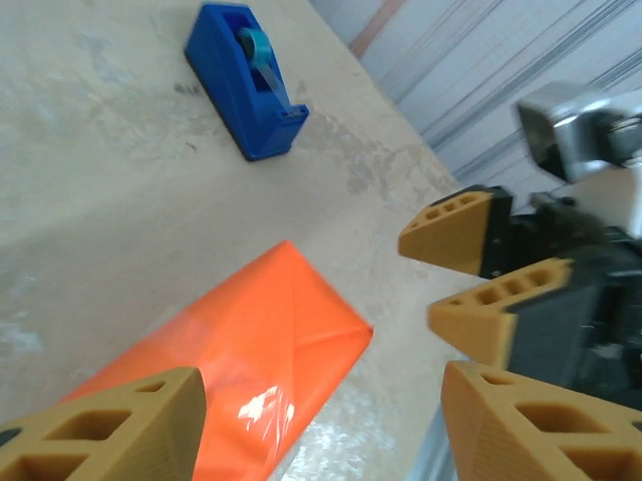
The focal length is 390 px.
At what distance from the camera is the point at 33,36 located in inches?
13.48

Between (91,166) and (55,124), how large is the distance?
45 millimetres

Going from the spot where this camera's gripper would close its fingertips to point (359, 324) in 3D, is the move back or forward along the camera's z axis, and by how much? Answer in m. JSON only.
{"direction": "forward", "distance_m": 0.109}

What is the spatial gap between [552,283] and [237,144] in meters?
0.33

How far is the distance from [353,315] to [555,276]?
3.76 inches

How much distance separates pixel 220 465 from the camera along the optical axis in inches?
5.49

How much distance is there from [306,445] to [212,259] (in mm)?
177

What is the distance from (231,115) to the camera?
406mm

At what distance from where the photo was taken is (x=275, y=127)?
0.38 m

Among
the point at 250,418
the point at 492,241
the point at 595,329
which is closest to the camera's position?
the point at 250,418

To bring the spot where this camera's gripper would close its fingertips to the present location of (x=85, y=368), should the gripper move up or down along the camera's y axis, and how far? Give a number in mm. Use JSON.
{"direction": "down", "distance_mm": 54}

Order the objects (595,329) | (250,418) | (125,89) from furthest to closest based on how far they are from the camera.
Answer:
(125,89) → (595,329) → (250,418)

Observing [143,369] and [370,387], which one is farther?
[370,387]

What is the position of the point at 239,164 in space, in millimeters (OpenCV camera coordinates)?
(-81, -76, 408)

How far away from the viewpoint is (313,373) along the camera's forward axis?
17.6 cm

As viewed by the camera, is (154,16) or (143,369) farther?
(154,16)

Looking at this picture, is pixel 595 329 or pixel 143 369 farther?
pixel 595 329

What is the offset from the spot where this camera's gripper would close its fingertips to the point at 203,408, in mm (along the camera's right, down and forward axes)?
(-29, 7, 1)

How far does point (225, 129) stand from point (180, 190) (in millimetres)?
98

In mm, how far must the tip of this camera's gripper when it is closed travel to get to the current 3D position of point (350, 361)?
103

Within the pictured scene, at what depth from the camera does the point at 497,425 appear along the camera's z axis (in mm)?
66

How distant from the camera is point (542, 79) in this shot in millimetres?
569

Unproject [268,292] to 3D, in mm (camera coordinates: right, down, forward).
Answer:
(-23, 25, 183)

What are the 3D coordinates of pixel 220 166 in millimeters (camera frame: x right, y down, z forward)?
(-98, -72, 394)

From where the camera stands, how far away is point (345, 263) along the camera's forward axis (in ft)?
1.42

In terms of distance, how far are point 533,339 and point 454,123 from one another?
57.5 cm

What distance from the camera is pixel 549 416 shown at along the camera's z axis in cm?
7.2
